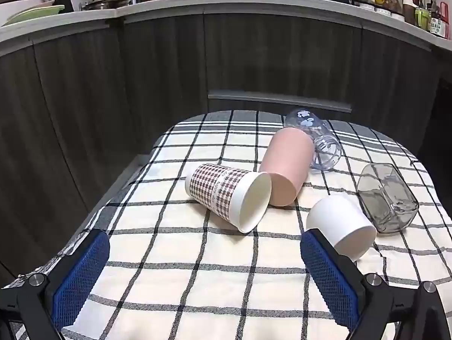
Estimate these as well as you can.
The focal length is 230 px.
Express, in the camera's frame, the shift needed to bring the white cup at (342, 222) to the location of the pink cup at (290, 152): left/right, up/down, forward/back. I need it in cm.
2 left, then 7 up, then 10 forward
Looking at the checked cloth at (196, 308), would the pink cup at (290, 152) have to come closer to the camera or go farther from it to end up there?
closer
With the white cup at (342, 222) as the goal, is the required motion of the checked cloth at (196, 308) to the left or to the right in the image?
right
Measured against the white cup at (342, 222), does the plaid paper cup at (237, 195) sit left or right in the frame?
left
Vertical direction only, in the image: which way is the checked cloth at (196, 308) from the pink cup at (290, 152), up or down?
down
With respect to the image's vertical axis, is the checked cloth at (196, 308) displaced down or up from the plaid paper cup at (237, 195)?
down
